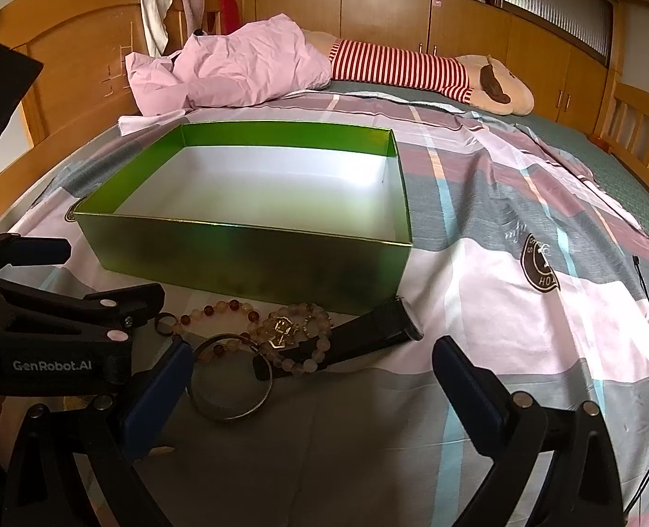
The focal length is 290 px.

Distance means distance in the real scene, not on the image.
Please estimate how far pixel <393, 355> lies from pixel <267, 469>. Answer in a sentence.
The distance of pixel <393, 355> from pixel <267, 469> is about 0.109 m.
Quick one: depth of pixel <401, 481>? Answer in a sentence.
In camera coordinates, pixel <401, 481> has a depth of 0.123 m.
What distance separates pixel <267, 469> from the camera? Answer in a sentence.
From where the picture was taken, pixel <267, 469> is about 0.128 m away.
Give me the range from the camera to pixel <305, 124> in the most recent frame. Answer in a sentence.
From the lens, pixel <305, 124> in the most recent frame is about 0.302 m away.
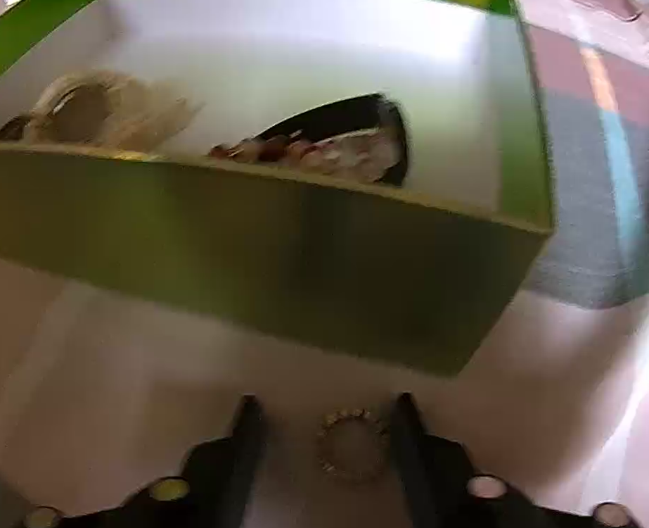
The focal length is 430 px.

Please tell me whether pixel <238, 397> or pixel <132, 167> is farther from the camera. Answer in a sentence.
As for pixel <238, 397> and pixel <132, 167>, the farther away is pixel <238, 397>.
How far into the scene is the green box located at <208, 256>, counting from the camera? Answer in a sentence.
Along the camera's viewing axis, the green box located at <208, 256> is 0.106 m out.
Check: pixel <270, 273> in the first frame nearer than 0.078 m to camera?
nope
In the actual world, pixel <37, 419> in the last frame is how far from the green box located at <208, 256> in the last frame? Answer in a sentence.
The vector from pixel <37, 419> in the last frame to the green box located at <208, 256> in the last frame has a length of 0.089 m.
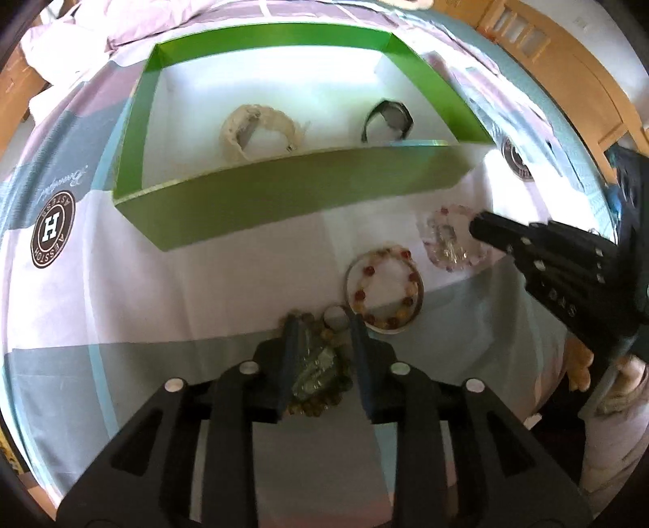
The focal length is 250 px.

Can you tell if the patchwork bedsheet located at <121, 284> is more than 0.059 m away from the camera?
yep
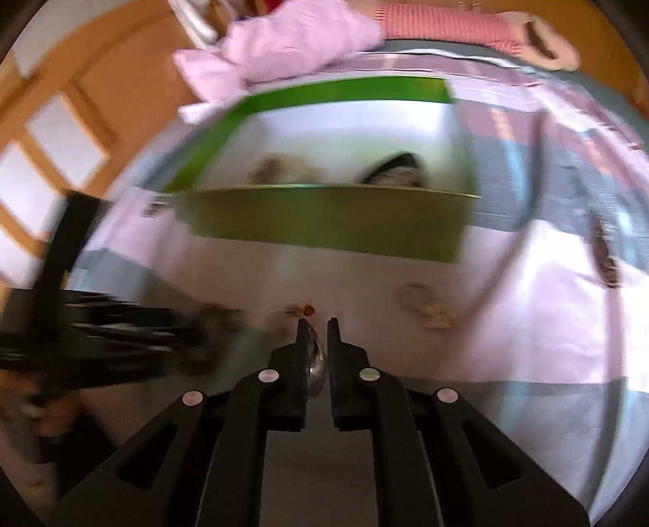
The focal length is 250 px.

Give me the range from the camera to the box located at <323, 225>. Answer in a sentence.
The estimated depth of the box located at <323, 225> from the camera is 0.180 m.
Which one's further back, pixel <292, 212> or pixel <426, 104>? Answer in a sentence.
Given pixel <292, 212> and pixel <426, 104>, the farther one from the lens is pixel <426, 104>.
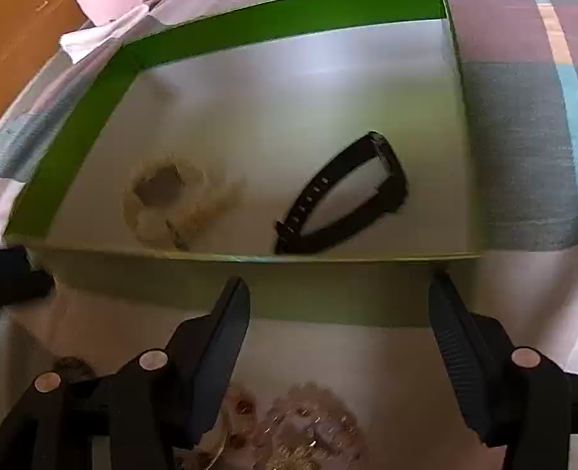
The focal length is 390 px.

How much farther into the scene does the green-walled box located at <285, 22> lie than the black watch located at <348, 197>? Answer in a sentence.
The extra depth of the green-walled box located at <285, 22> over the black watch located at <348, 197> is 0.041 m.
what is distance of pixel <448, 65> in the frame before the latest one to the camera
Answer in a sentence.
Pixel <448, 65> in the frame before the latest one lies at roughly 0.392 m from the camera.
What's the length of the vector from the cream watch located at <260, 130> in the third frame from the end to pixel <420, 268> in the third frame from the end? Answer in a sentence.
The estimated distance from pixel <420, 268> in the third frame from the end to the cream watch located at <260, 130> in the third frame from the end is 0.180 m.
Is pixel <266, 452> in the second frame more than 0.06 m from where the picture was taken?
yep
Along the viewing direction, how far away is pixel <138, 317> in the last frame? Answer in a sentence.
From the look of it, pixel <138, 317> in the last frame is 0.231 m from the camera.
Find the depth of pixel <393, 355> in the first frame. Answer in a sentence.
Pixel <393, 355> in the first frame lies at roughly 0.183 m from the camera.
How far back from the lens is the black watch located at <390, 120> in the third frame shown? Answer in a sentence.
The camera sees the black watch located at <390, 120> in the third frame shown at a depth of 0.225 m.
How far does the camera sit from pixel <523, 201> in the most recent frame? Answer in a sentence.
The estimated depth of pixel <523, 201> in the most recent frame from the camera is 0.180 m.
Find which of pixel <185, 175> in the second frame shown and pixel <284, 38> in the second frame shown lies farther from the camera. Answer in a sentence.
Between pixel <185, 175> in the second frame shown and pixel <284, 38> in the second frame shown, the more distant from the lens is pixel <284, 38> in the second frame shown.
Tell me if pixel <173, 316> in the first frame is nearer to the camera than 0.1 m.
nope
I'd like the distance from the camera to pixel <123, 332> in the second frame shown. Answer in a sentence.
The depth of pixel <123, 332> in the second frame shown is 0.137 m.
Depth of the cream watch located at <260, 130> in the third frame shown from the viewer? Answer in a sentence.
Seen from the camera, the cream watch located at <260, 130> in the third frame shown lies at a depth of 0.194 m.
